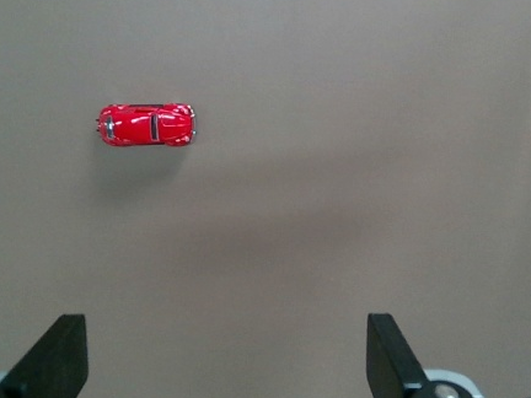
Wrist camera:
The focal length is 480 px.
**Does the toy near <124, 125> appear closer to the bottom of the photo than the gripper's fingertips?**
no

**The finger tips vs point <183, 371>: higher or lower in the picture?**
higher

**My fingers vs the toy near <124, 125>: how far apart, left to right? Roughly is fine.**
left by 0.13 m

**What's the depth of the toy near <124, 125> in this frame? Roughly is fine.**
approximately 0.50 m

